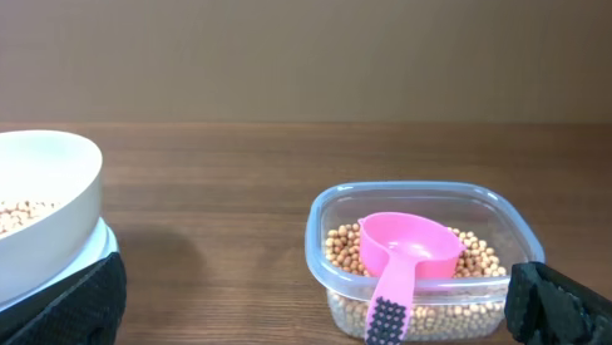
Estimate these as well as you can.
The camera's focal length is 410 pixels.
[INFO] the white bowl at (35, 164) forward separation from the gripper tips along the approach axis (cm): 24
[INFO] the white bowl horizontal side vs hand: left
